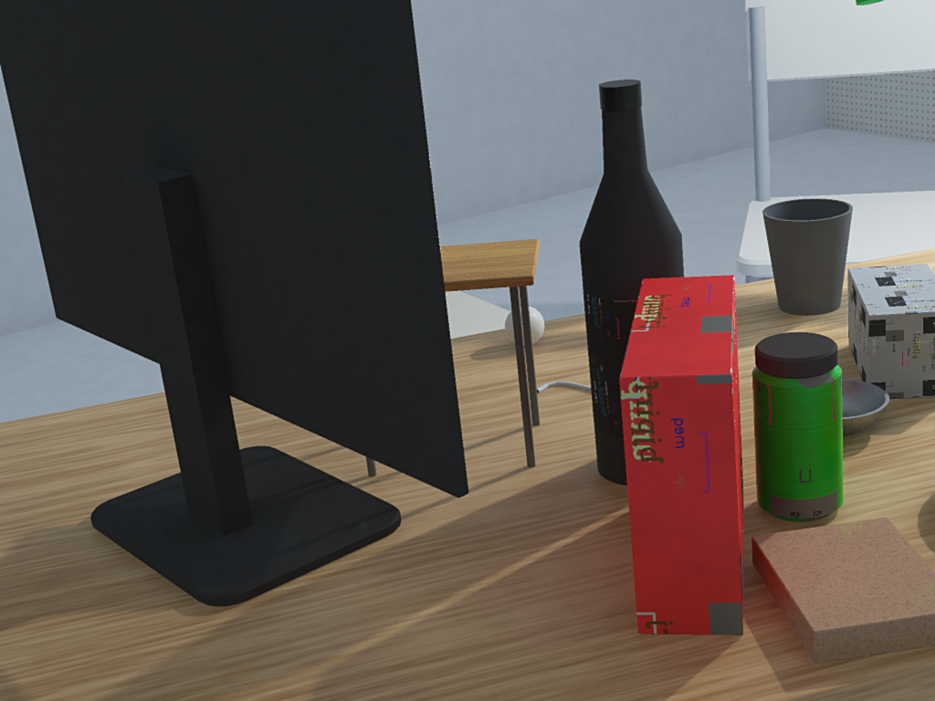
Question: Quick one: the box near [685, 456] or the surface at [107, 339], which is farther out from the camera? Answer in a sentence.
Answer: From the camera's viewpoint, the farther of the surface at [107, 339] and the box near [685, 456] is the surface at [107, 339].

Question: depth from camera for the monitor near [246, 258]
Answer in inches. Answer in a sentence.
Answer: The monitor near [246, 258] has a depth from the camera of 35.7 inches.

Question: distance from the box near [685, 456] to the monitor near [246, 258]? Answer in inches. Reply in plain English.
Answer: Straight-line distance, the box near [685, 456] to the monitor near [246, 258]: 12.7 inches.

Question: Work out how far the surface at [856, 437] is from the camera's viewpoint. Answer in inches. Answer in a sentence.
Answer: In camera coordinates, the surface at [856, 437] has a depth of 42.3 inches.

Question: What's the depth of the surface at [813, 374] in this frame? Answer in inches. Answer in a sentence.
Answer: The depth of the surface at [813, 374] is 35.9 inches.

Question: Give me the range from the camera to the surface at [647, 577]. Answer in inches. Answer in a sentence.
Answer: The estimated depth of the surface at [647, 577] from the camera is 32.5 inches.

